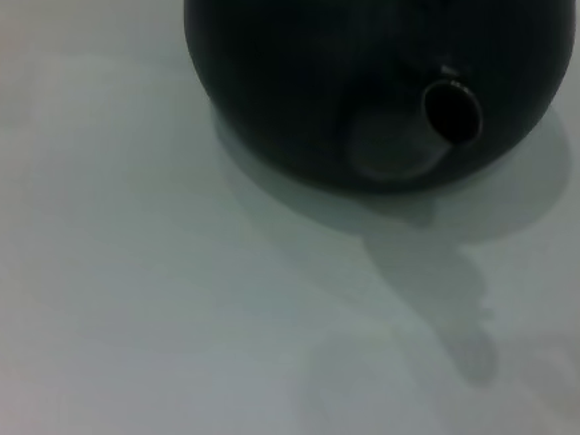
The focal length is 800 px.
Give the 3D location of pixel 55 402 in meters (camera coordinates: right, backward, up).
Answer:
(-0.060, -0.211, -0.047)

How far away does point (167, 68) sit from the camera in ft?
0.997

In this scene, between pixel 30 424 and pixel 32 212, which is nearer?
pixel 30 424

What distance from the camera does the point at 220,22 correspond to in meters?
0.233

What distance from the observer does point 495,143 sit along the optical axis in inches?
9.69

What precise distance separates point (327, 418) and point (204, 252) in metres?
0.064

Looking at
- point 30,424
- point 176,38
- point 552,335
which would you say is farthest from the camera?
point 176,38

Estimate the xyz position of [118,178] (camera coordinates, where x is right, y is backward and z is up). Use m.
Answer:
(-0.056, -0.264, 0.013)

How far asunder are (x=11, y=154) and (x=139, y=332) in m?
0.081

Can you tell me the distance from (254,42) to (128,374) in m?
0.097

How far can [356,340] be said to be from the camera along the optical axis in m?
0.235

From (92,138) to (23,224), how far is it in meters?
0.043

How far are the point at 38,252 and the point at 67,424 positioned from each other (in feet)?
0.186

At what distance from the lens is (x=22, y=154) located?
0.266 metres

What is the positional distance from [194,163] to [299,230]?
4.4 cm

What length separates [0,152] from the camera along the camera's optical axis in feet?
0.870

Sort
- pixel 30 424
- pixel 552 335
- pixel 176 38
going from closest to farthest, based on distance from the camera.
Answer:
pixel 30 424
pixel 552 335
pixel 176 38

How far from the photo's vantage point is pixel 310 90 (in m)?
0.222

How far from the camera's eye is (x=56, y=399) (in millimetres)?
211

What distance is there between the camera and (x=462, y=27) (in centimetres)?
21.6

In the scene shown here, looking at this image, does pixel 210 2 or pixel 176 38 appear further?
pixel 176 38

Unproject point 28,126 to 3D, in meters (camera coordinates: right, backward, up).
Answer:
(-0.088, -0.275, 0.031)
